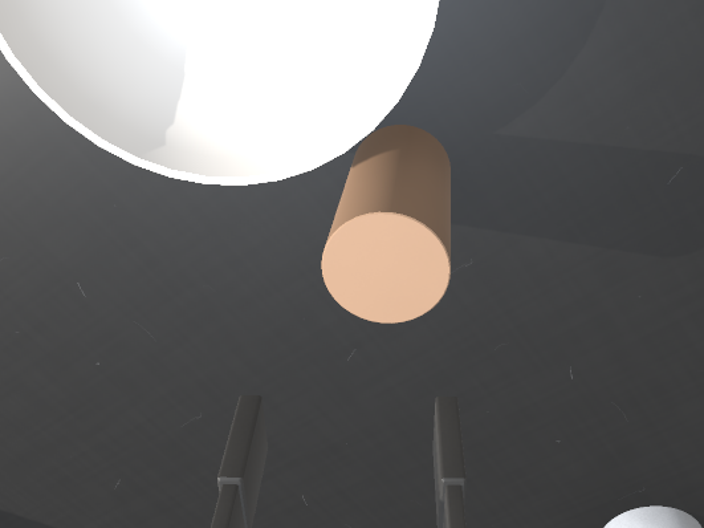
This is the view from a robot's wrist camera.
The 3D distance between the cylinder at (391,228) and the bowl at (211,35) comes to 10.9 cm.
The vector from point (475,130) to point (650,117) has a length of 6.5 cm.
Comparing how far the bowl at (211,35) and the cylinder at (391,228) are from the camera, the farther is the bowl.
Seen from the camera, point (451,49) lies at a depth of 25.1 cm.
